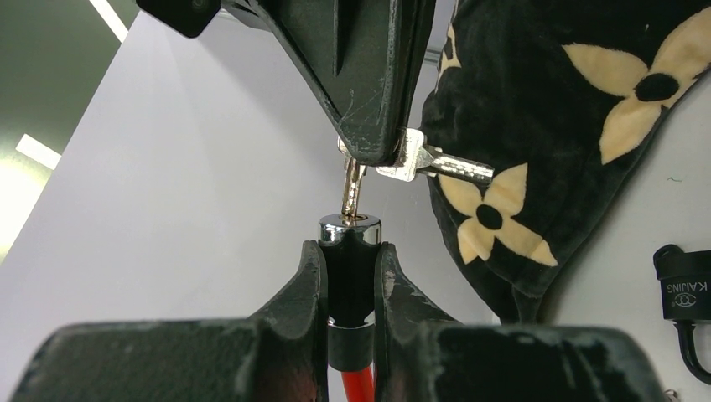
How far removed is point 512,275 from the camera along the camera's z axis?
0.446m

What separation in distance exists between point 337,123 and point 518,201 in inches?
13.22

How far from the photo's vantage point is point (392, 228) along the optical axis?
0.749 m

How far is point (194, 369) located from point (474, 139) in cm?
42.7

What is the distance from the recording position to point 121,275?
0.691m

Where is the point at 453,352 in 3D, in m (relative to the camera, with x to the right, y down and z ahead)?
(0.008, 0.014, 0.033)

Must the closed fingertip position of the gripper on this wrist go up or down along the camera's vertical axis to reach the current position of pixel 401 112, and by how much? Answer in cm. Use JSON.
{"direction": "up", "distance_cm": 5.1}

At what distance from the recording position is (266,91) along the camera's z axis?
2.734 feet

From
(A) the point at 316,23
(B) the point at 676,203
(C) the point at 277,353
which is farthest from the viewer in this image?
(B) the point at 676,203

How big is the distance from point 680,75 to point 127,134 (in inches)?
36.20

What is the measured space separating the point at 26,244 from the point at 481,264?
33.12 inches

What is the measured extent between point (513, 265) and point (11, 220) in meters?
2.047

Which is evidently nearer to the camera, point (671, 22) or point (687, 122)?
point (671, 22)

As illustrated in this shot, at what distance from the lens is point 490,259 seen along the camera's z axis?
1.473 feet

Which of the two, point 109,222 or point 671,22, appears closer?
point 671,22

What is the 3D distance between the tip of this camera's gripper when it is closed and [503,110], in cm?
31.2

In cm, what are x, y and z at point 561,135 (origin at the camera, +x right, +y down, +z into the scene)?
(20.9, -7.0, 37.5)

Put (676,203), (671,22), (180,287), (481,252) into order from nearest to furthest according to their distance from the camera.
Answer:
(671,22) → (676,203) → (481,252) → (180,287)

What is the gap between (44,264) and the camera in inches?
27.16

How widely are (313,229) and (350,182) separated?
609 millimetres

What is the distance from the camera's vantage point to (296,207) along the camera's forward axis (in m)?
0.751

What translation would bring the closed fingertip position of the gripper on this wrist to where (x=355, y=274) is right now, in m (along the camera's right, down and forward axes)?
(0.000, 0.002, -0.044)

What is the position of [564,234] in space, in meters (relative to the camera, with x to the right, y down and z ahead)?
(0.229, 0.037, 0.405)

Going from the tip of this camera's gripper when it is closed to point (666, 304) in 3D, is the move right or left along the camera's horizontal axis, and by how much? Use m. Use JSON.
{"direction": "right", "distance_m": 0.237}

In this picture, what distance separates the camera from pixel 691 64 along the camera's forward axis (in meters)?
0.306

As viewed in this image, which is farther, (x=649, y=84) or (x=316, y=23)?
(x=649, y=84)

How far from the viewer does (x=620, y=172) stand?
0.362 meters
